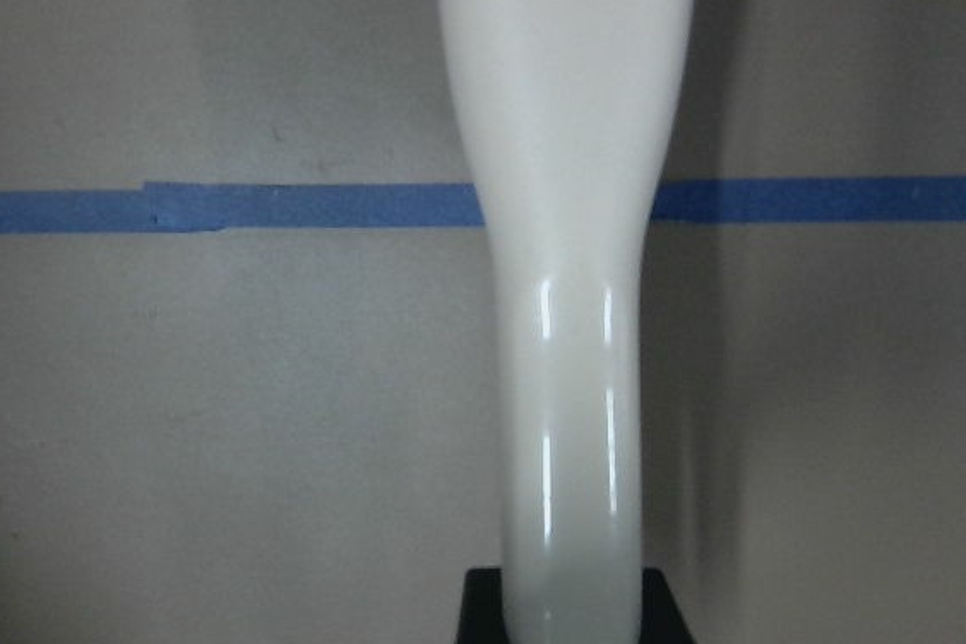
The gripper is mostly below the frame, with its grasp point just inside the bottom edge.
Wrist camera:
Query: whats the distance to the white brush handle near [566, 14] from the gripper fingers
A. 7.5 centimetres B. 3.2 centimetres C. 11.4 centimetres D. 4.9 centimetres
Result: C
